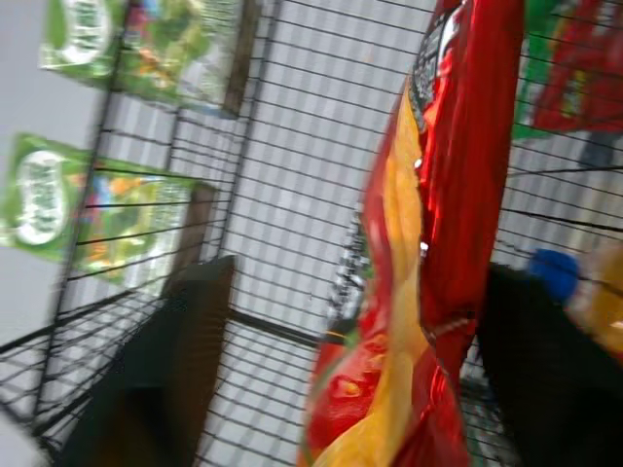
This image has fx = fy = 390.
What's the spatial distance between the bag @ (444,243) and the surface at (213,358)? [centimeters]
5.8
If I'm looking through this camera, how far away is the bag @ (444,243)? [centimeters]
7.0
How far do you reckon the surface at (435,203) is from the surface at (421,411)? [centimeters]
3.7
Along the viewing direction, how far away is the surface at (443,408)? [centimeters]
6.7
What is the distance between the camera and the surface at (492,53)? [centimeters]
7.1
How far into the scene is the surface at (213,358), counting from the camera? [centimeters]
8.9
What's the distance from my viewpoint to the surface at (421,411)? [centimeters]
6.9
